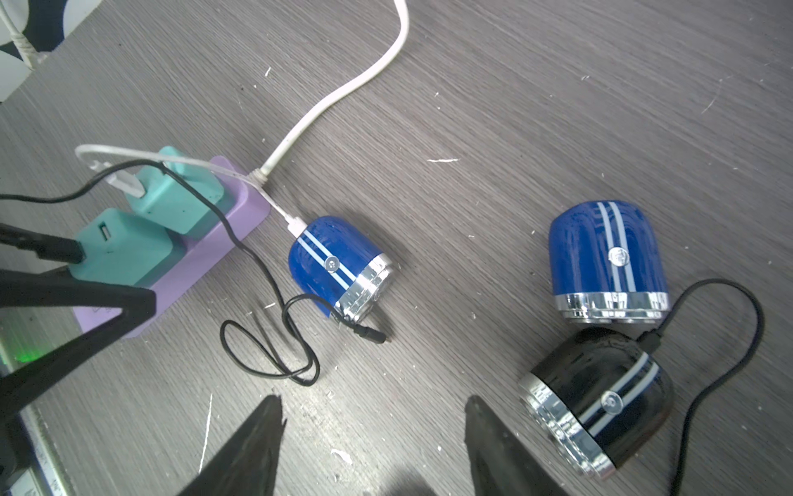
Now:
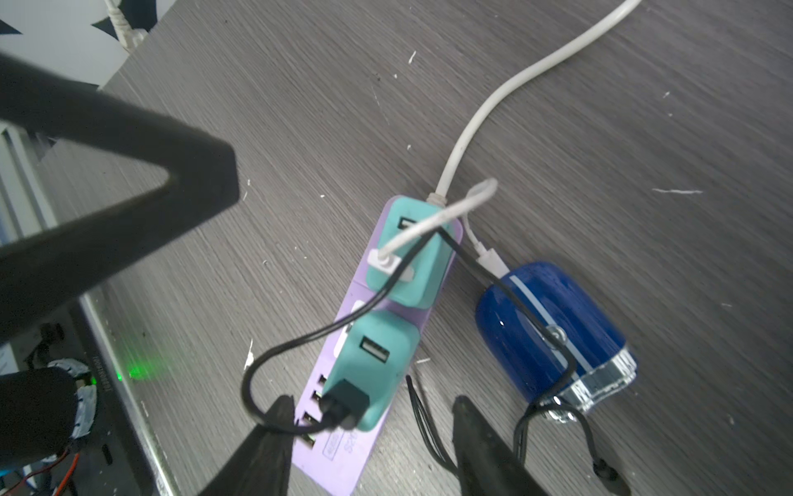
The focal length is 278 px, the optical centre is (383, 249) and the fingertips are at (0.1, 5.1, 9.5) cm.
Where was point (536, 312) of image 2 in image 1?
[319, 251]
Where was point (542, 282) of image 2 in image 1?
[321, 228]
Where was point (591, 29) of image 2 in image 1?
[389, 50]
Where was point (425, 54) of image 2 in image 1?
[277, 69]
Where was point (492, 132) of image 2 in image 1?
[324, 126]
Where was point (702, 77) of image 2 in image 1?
[458, 81]
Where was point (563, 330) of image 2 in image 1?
[337, 259]
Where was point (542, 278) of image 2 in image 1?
[322, 226]
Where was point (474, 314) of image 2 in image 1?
[288, 265]
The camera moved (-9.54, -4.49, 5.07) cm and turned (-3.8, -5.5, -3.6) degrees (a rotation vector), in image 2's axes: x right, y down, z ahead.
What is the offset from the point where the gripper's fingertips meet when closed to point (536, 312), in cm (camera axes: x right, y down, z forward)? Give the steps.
In image 1: (319, 251)
Lens distortion: small
Corrected for the turn = (319, 251) rotated by (3.8, 5.5, 3.6) degrees = (347, 230)
Disparity in x = 347 - 536 = -189 px
Pixels from centre = 347 - 383 = -36 px
Depth = (focal length * move right - pixels from centre * move ahead) / disparity = (278 * (-9.54) - (-36) * 5.07) / (-189) = (-2652.12 - (-182.52)) / (-189) = -2469.6 / (-189) = 13.1 cm
Right of the camera: about 7.2 cm
Down from the camera: about 2.8 cm
Offset = (right, down, depth) - fingertips = (7.2, 2.8, 13.1) - (0.1, 5.1, 9.5) = (7.1, -2.3, 3.6) cm
Between the fingers? no
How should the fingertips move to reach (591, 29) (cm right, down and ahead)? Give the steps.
In image 1: (389, 50)
Lens distortion: small
Corrected for the turn = (389, 50) rotated by (3.8, 5.5, 3.6) degrees = (431, 20)
Disparity in x = 431 - 591 = -160 px
Pixels from centre = 431 - 383 = 48 px
Depth = (focal length * move right - pixels from centre * move ahead) / disparity = (278 * (-9.54) - 48 * 5.07) / (-160) = (-2652.12 - 243.36) / (-160) = -2895.48 / (-160) = 18.1 cm
Right of the camera: about 13.7 cm
Down from the camera: about -13.4 cm
Offset = (right, down, depth) - fingertips = (13.7, -13.4, 18.1) - (0.1, 5.1, 9.5) = (13.6, -18.5, 8.6) cm
Between the fingers? no
